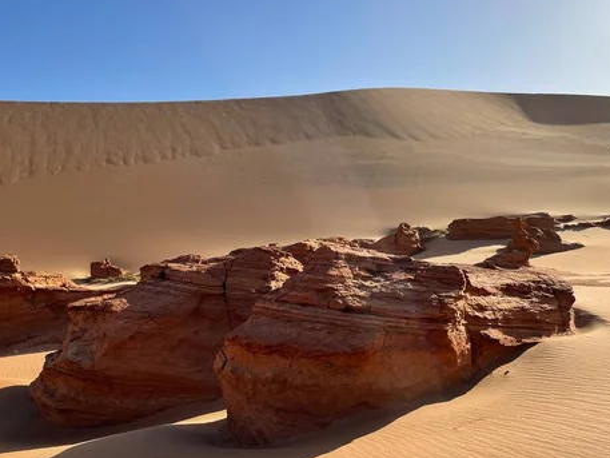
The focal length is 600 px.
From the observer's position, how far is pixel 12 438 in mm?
7248

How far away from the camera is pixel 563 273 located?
14685 millimetres

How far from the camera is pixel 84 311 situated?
809cm

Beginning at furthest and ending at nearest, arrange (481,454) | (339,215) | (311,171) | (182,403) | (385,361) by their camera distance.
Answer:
(311,171) → (339,215) → (182,403) → (385,361) → (481,454)

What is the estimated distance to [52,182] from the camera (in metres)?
39.0

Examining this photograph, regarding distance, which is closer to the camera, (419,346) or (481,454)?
(481,454)

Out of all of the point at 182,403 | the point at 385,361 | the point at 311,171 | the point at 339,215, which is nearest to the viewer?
the point at 385,361

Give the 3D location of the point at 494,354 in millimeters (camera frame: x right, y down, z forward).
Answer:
(2001, 1325, 6526)

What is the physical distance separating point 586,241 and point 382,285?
19.7m

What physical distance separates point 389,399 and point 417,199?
1303 inches

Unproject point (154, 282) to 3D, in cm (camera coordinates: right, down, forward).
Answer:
(-210, 74, 826)

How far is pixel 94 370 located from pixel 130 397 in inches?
22.5

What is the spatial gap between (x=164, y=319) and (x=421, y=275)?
3376 millimetres

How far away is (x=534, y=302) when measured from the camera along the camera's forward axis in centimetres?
725

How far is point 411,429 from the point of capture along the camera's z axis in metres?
5.07

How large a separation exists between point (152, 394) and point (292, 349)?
2913 millimetres

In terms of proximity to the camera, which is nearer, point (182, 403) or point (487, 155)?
point (182, 403)

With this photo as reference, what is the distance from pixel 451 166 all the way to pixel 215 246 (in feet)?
75.5

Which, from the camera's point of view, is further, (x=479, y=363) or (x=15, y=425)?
(x=15, y=425)

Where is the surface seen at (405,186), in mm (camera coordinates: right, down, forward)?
(6713, -2890, 40718)

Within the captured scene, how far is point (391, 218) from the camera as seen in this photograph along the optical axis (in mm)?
35092

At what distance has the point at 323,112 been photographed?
58.6 meters

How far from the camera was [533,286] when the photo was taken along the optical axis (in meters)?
7.48
